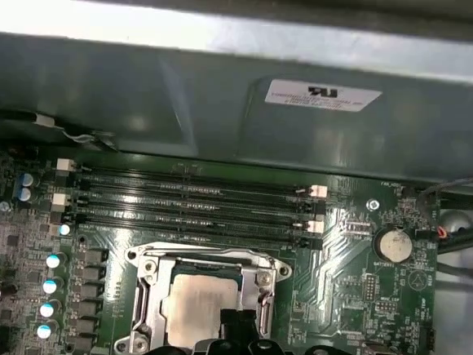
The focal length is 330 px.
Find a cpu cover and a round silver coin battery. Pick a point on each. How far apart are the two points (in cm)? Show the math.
Cpu cover: at (263, 287), depth ~ 19.3 cm
Round silver coin battery: at (391, 241), depth ~ 19.6 cm
Gap across the image ~ 8.3 cm
Depth gap = 19.6 - 19.3 = 0.3 cm
Total distance = sqrt(gap across the image**2 + depth gap**2) = sqrt(8.3**2 + 0.3**2) = 8.3 cm
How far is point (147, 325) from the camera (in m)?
0.192
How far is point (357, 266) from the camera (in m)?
0.200
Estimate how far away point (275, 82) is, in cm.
8.6
